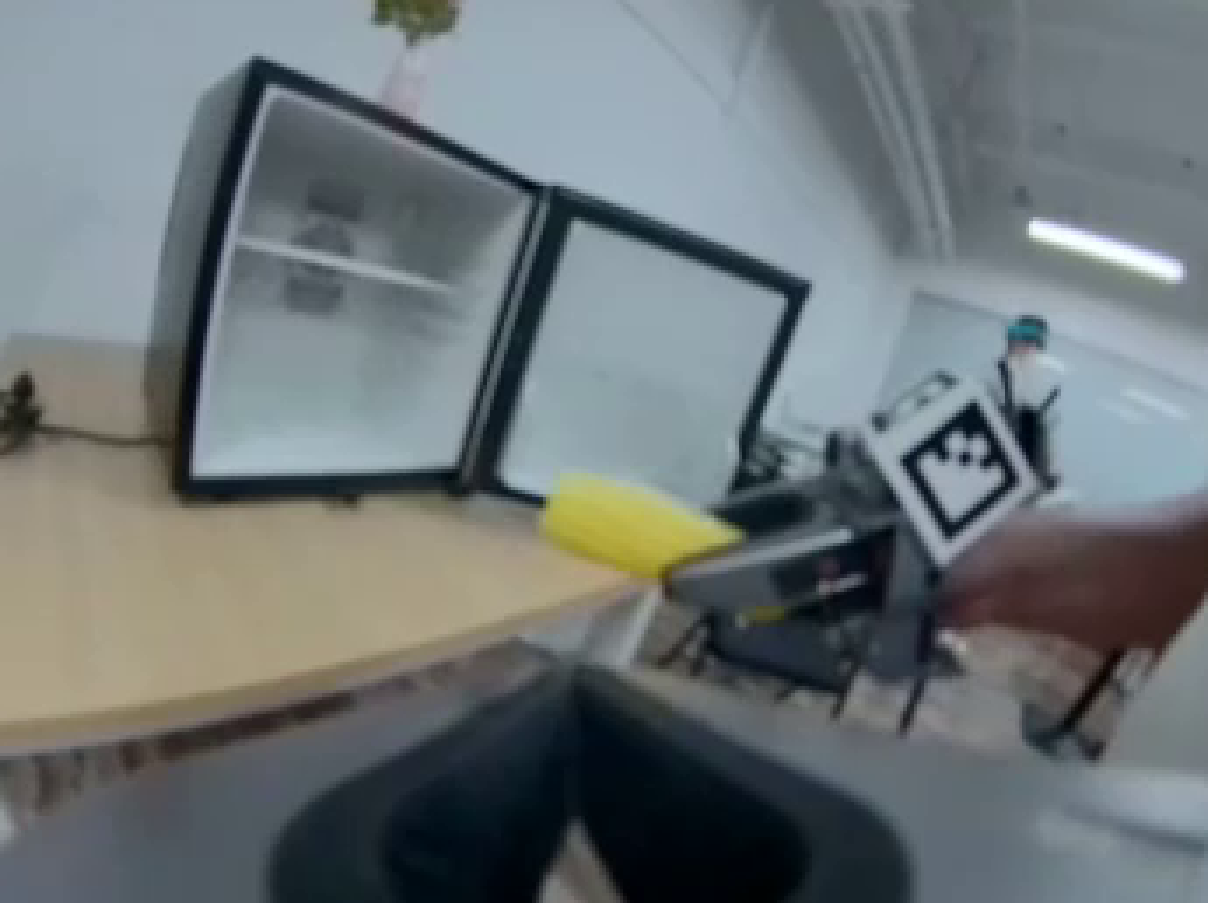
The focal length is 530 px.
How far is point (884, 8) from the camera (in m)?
1.748
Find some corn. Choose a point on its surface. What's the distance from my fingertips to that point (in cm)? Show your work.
Where the fingertips would meet: at (602, 655), depth ≈ 11.0 cm
Corn: at (639, 533), depth ≈ 27.9 cm
Forward = object depth - fingertip depth = 27.9 - 11.0 = 16.9 cm
Right of the fingertips ≈ 3.1 cm
Down from the fingertips ≈ 1.2 cm
Total distance = √(forward² + right² + down²) = √(16.9² + 3.1² + 1.2²) = 17.2 cm
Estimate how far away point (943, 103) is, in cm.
308.2
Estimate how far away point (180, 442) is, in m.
0.492
